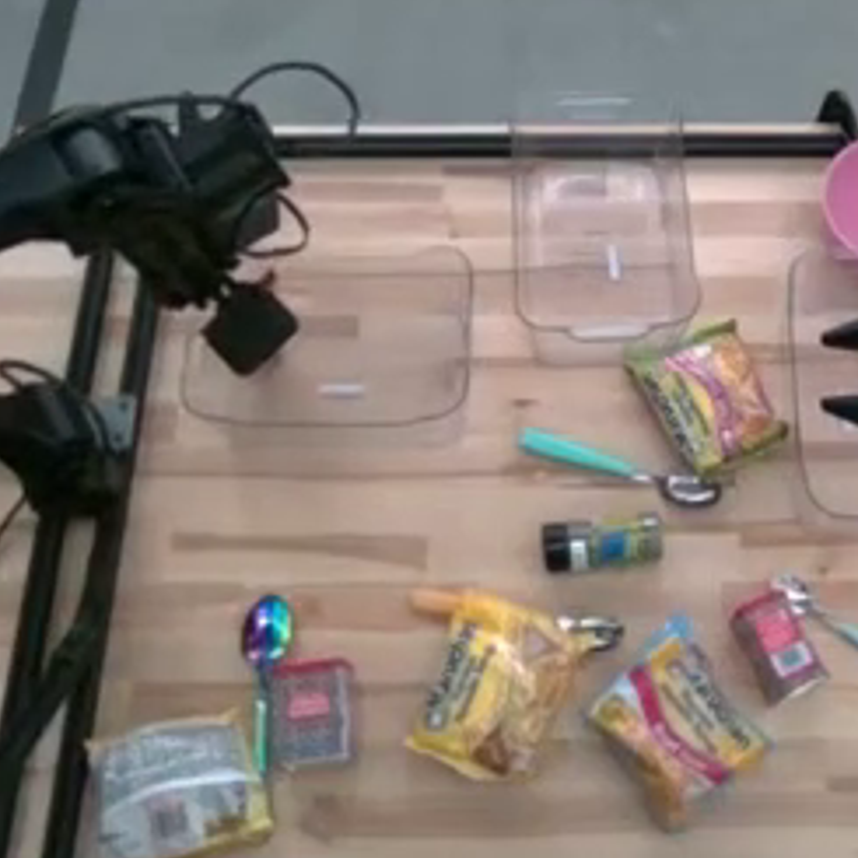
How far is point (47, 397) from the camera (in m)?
0.901
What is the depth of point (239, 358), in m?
0.828
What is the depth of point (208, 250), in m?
0.828
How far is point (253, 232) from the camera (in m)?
0.854
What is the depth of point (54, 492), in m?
0.930
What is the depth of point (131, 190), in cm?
69.7
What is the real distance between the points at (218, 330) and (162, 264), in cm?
6.9
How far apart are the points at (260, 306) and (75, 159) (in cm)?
19.2
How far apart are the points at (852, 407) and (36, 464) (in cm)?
63.6
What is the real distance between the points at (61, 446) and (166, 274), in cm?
19.9
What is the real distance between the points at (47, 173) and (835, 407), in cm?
52.7
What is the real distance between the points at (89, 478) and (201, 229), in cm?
27.6
